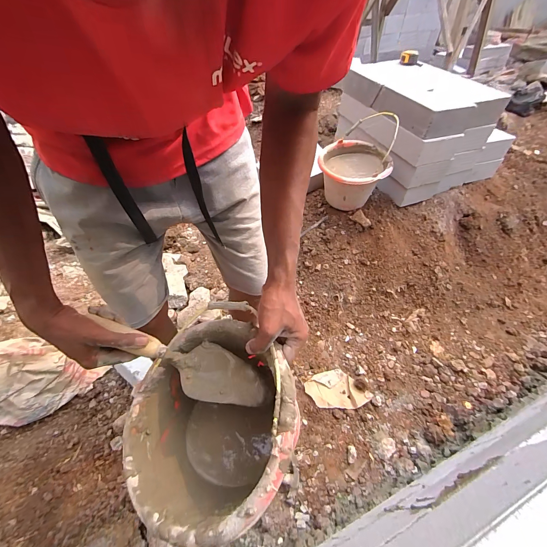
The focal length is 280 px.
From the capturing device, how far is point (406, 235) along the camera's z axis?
1247 millimetres

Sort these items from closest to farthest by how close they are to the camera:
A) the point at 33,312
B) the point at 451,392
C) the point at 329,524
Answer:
the point at 33,312, the point at 329,524, the point at 451,392

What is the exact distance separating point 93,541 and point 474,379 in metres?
1.250

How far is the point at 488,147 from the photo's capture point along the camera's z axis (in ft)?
4.081

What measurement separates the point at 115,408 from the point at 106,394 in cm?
6.3

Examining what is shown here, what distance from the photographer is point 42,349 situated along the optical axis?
0.866 m

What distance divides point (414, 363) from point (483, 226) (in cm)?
74.7

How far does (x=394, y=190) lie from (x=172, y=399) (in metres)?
1.200

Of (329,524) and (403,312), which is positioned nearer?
(329,524)

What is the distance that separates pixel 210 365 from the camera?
46.1 centimetres

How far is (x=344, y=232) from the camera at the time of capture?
1.191m

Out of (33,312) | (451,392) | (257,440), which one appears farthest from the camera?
(451,392)

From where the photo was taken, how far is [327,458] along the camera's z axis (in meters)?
0.836

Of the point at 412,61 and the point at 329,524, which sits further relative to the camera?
the point at 412,61

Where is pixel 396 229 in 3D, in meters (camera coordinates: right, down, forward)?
(0.545, -0.196, 1.229)

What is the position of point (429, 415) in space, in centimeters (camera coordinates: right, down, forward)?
(52.3, 47.8, 92.4)

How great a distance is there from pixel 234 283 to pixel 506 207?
1430 mm

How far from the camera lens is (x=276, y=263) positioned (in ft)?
1.284

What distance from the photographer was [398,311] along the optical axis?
1164 millimetres

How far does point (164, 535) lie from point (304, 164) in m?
0.515

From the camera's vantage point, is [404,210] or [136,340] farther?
[404,210]

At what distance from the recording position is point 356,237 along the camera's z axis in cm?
117.3

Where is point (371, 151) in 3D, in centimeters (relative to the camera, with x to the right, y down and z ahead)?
(41.3, -51.5, 117.9)
